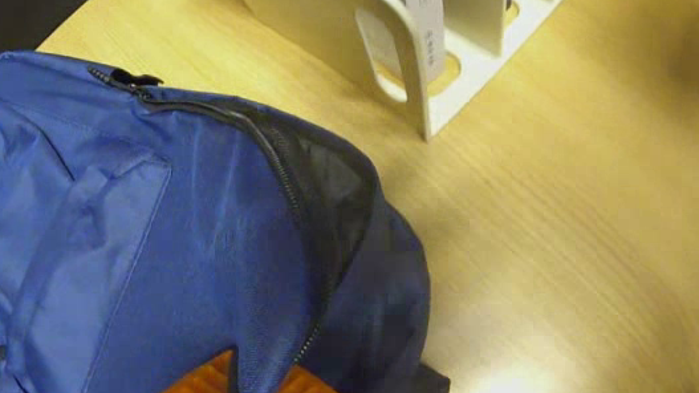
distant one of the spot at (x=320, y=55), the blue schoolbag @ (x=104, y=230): The spot at (x=320, y=55).
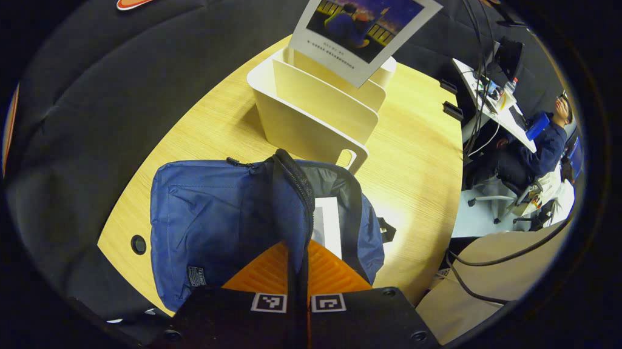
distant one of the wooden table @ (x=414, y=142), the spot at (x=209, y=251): The wooden table @ (x=414, y=142).
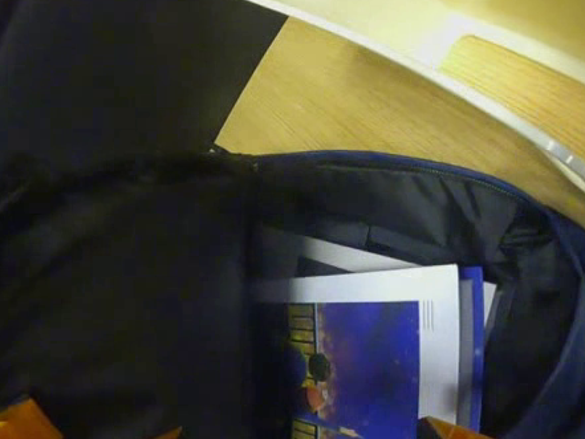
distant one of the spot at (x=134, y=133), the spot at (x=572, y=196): The spot at (x=134, y=133).
